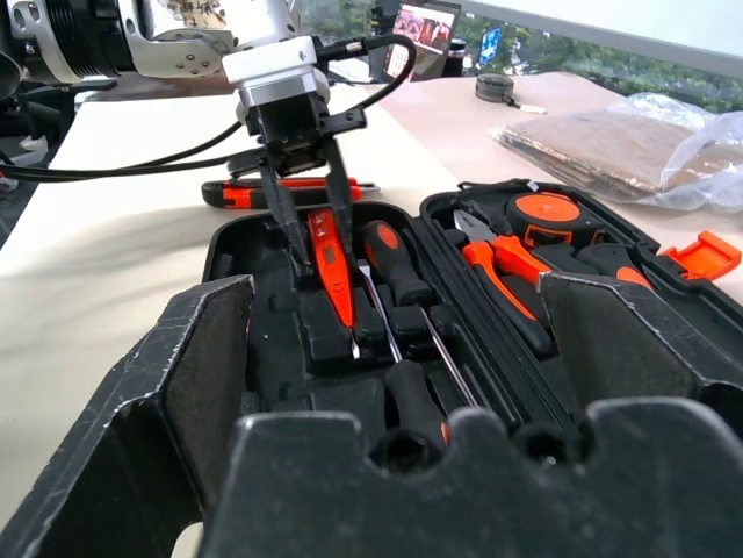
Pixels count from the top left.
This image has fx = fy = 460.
the screwdriver handle at (388, 255)_width	2 cm
which nearer the screwdriver handle at (388, 255) vs the case at (651, 421)	the case
